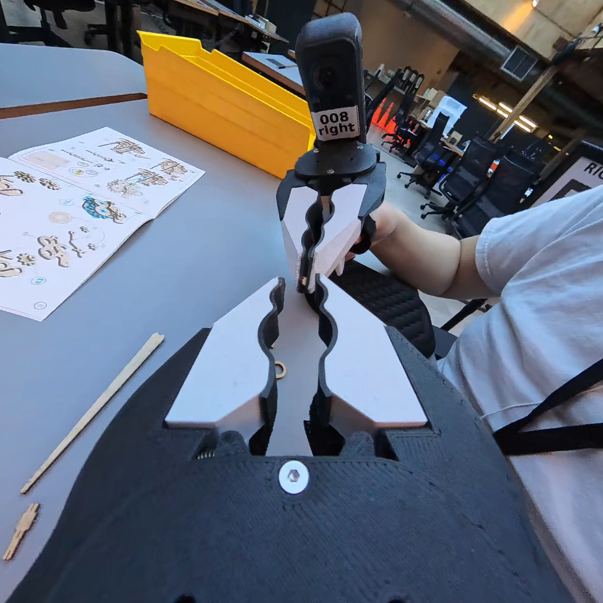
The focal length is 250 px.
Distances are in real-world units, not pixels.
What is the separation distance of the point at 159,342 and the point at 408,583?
0.656 feet

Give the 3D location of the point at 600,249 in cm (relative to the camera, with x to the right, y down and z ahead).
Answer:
(27.8, -4.8, 23.6)

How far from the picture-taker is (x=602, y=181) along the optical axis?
59.0 cm

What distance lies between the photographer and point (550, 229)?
0.961 ft

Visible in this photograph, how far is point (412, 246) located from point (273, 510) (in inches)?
14.52

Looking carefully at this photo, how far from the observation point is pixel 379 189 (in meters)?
0.20

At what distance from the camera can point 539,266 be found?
0.28m

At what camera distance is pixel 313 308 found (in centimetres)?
29.2

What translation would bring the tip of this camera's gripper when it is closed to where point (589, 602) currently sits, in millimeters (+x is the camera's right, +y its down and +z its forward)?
(183, 205, 7)

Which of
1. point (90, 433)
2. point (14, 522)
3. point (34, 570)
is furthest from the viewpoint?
point (90, 433)

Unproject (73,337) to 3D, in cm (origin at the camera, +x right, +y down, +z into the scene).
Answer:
(-15.8, 2.5, 17.5)

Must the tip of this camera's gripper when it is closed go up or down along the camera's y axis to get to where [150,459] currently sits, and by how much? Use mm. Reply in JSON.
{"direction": "down", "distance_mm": 50}

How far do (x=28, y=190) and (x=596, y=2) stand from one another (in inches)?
336.06

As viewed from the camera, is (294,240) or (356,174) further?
(356,174)

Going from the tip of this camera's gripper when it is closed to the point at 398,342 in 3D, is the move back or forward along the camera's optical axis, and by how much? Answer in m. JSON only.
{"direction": "back", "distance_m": 0.065}

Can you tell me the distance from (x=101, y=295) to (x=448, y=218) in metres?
4.29

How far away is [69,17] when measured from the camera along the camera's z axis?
8.631 feet

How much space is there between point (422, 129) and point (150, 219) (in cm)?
620.6

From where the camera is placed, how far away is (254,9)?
16.318 feet

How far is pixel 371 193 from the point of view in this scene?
0.19 meters

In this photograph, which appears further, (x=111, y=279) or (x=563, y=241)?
(x=563, y=241)

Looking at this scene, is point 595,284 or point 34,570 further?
point 595,284

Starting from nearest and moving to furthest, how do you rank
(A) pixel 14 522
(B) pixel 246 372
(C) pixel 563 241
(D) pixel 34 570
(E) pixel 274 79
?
(D) pixel 34 570 → (B) pixel 246 372 → (A) pixel 14 522 → (C) pixel 563 241 → (E) pixel 274 79

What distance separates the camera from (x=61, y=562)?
0.142ft

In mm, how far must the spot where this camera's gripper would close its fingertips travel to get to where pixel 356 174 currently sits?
116

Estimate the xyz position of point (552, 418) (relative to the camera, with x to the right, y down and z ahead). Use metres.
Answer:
(0.206, 0.096, 0.207)

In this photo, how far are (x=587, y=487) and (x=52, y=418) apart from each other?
13.62 inches
